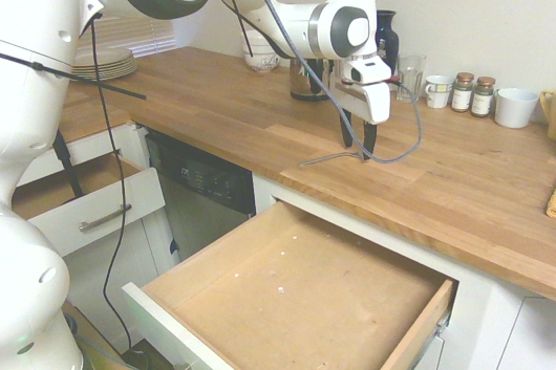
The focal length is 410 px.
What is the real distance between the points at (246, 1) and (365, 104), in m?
0.335
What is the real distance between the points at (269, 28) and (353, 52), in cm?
15.3
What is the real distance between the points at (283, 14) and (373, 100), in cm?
22.5
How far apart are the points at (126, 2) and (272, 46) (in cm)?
40.3
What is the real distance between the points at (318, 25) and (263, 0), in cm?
16.9
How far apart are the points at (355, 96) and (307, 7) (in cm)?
19.9
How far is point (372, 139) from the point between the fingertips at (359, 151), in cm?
7.1
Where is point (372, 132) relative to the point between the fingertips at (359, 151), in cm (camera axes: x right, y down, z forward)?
1.9, -3.1, -7.7
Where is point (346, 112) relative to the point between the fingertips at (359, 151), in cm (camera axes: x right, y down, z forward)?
-2.9, -8.6, -0.9
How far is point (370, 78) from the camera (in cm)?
75.8
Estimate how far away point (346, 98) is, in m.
0.869
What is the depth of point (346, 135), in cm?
93.9
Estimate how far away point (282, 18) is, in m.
0.726
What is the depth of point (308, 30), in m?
0.703
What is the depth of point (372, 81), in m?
0.762
